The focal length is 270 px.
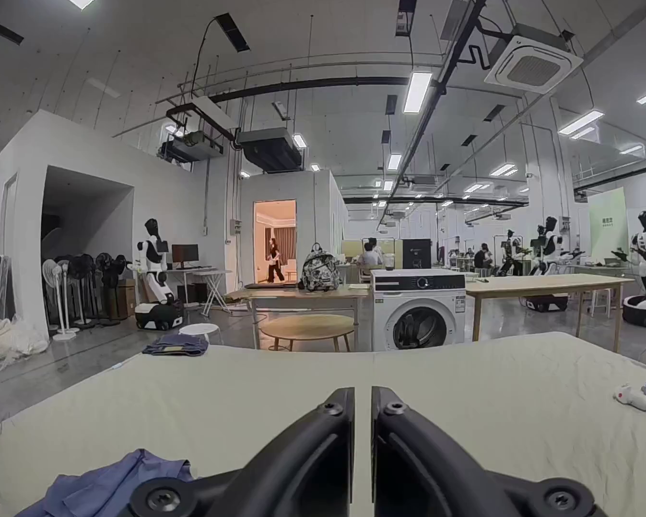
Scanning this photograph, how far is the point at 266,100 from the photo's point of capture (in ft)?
22.111

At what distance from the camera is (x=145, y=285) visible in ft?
14.918

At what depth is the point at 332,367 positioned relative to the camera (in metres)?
0.974

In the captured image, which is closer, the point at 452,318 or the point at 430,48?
the point at 452,318

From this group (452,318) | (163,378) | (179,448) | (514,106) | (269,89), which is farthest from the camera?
(514,106)

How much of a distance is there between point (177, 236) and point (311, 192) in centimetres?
340.0

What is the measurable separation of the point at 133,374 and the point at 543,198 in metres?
7.707

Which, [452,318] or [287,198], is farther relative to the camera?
[287,198]

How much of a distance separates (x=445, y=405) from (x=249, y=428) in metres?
0.519

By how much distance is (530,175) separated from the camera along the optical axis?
5.554m

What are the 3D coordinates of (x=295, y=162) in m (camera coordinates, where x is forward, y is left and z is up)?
(6.478, 0.718, 2.348)

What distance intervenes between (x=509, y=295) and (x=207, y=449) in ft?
6.004

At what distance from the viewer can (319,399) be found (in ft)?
2.391

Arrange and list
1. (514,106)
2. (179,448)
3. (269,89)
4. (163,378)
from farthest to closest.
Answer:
(514,106)
(269,89)
(163,378)
(179,448)

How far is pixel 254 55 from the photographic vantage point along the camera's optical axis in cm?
477.9

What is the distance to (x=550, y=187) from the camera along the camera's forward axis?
16.551 feet

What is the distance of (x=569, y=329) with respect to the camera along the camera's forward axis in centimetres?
247.2

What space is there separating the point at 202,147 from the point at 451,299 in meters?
5.973

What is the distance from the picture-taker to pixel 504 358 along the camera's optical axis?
0.845 meters

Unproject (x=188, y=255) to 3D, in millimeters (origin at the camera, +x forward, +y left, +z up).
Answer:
(5496, 2902, 76)

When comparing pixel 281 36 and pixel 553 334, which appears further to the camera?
pixel 281 36

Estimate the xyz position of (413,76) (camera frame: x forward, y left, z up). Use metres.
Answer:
(3.133, -1.171, 2.565)

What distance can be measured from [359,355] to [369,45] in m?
5.863
